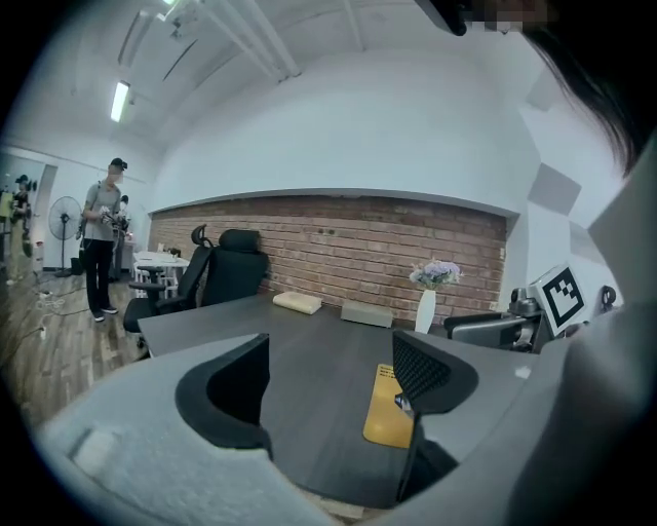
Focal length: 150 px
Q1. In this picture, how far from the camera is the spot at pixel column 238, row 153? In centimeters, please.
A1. 110.0

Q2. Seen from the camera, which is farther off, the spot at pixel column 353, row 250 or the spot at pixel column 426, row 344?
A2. spot at pixel column 353, row 250

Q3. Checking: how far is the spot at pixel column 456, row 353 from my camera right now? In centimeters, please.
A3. 4.8

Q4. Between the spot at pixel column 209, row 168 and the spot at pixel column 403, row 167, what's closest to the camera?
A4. spot at pixel column 403, row 167

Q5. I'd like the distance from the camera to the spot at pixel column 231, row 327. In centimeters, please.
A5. 47.2

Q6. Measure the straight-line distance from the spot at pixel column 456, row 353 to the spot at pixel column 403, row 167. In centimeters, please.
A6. 88.3

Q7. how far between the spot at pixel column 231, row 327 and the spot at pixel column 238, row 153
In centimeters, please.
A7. 142.0

